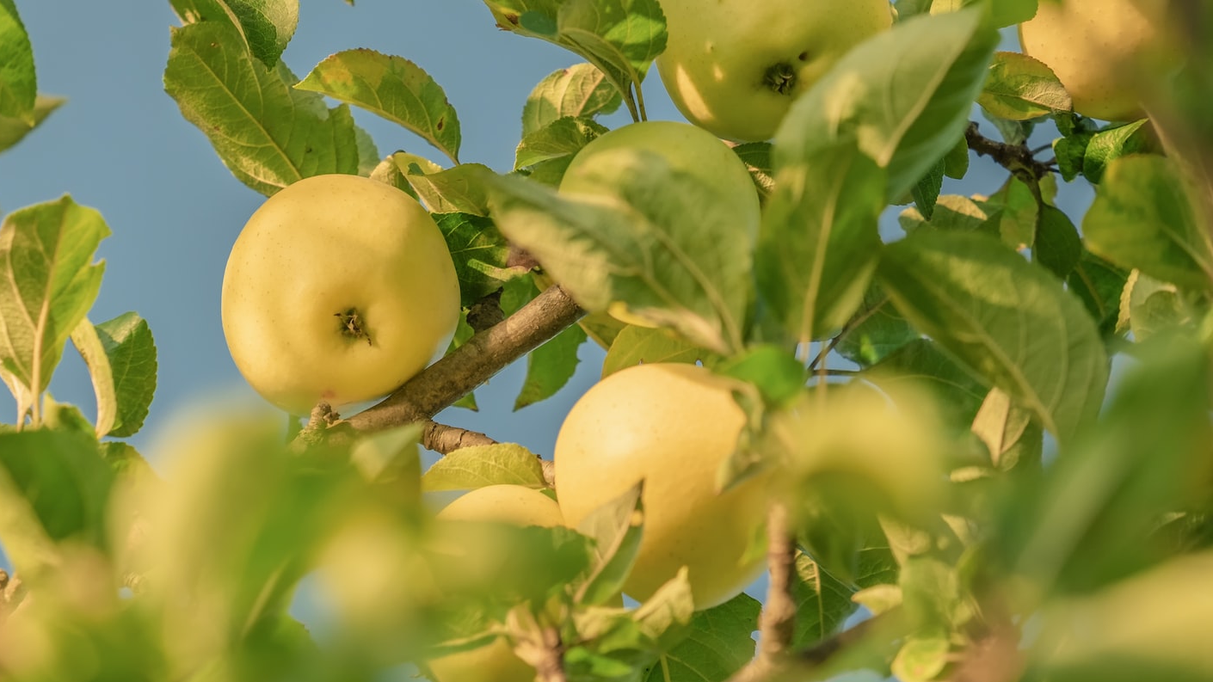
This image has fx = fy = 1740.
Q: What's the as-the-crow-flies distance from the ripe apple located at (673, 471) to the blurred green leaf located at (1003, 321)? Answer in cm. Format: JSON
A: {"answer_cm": 15.5}
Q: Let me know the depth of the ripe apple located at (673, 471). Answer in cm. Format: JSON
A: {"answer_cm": 58.1}
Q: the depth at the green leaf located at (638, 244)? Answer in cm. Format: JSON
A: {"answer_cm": 46.5}
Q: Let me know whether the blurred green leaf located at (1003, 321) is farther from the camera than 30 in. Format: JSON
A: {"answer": false}
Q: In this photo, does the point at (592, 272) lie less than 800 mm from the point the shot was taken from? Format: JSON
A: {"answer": true}
